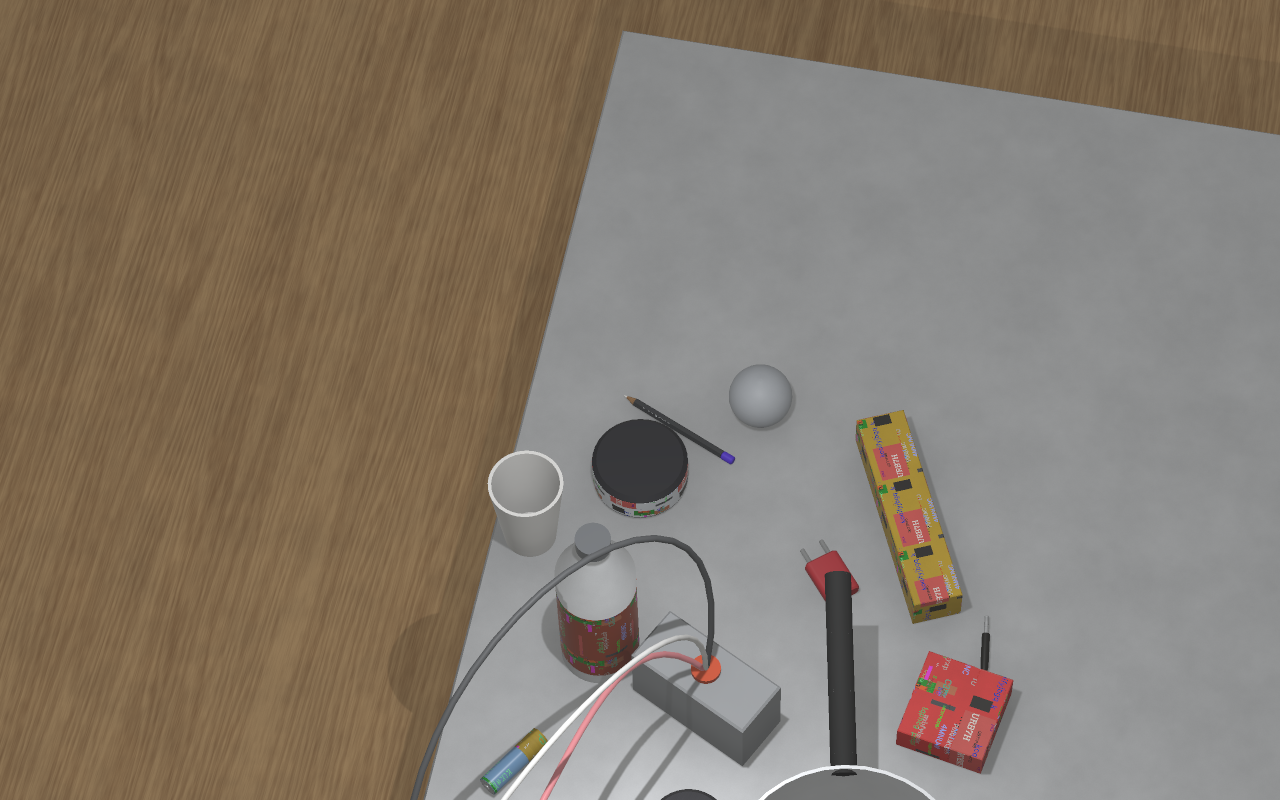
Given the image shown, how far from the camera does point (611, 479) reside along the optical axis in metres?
3.322

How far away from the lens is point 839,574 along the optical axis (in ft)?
10.321

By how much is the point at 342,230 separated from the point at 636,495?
115.5 centimetres

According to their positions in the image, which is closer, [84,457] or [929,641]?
[929,641]

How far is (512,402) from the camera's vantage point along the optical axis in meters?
4.259

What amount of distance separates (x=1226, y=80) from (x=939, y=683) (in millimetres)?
1449

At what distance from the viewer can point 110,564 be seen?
13.670ft

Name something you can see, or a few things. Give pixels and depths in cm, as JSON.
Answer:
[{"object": "box", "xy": [954, 712], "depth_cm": 320.8}, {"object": "plug", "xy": [985, 645], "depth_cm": 326.3}]

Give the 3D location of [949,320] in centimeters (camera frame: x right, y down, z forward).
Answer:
(28.2, -7.2, 343.7)

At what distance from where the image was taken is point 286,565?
416.1cm

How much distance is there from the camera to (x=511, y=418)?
424.9 cm

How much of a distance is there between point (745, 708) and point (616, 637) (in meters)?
0.126

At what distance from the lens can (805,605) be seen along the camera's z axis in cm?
329.4

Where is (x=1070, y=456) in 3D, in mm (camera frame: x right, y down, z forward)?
(383, 50, 3363)

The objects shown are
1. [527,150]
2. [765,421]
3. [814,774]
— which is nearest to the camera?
[814,774]

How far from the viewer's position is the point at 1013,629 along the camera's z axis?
327.8 cm

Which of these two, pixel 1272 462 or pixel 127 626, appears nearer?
pixel 1272 462

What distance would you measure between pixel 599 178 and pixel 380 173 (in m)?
0.936
